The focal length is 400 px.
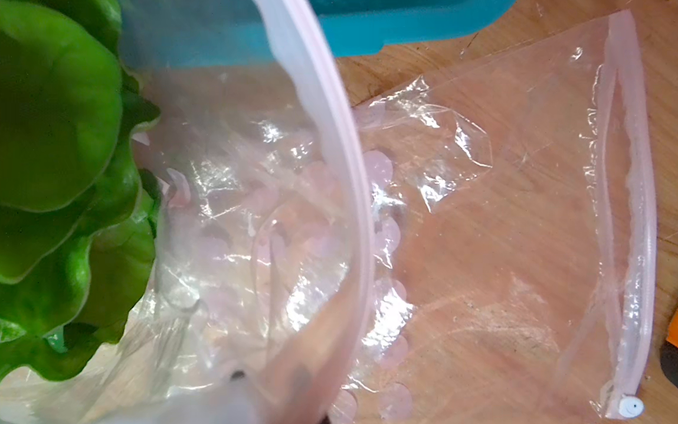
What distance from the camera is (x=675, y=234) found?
31.2 centimetres

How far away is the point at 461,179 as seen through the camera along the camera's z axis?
289 millimetres

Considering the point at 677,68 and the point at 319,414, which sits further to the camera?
the point at 677,68

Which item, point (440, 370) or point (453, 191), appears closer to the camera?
point (453, 191)

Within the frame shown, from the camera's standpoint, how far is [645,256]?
0.312 m

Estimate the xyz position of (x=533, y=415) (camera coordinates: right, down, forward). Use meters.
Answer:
(0.134, 0.133, 0.330)

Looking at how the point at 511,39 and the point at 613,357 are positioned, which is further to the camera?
the point at 613,357

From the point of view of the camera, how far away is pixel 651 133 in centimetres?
29.8

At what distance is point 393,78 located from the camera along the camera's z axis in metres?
0.271

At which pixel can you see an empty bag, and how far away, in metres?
(516, 217), 0.298 metres

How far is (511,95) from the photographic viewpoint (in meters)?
0.281

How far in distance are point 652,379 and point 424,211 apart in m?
0.194

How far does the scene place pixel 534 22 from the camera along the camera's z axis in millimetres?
275

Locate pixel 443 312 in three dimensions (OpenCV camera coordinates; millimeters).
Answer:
(70, 64, 308)

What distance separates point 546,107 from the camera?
28.6cm

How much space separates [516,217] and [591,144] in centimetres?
6.6

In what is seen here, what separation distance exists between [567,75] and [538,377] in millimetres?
197

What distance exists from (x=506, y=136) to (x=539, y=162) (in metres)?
0.027
